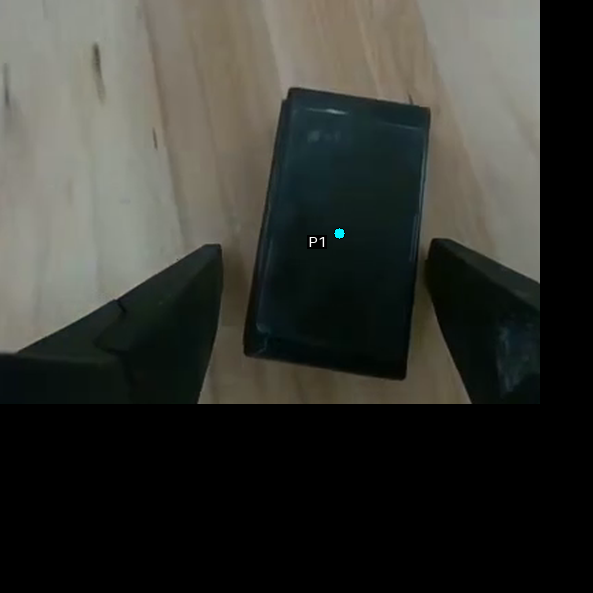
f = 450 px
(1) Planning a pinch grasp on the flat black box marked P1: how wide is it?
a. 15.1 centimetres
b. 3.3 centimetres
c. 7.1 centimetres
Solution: b
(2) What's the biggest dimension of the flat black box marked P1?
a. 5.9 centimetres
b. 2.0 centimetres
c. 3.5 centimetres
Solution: a
